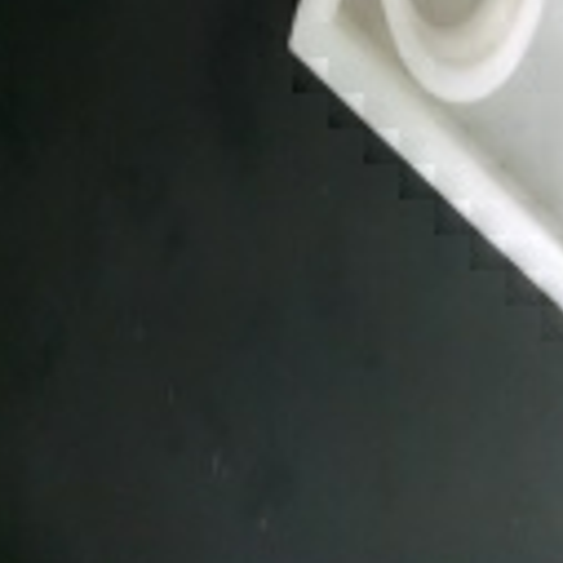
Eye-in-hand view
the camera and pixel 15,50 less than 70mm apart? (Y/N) N
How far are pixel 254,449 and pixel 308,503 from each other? around 16mm
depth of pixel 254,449 around 184mm
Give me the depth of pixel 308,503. around 185mm
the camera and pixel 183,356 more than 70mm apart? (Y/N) Y
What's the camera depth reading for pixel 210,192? around 173mm
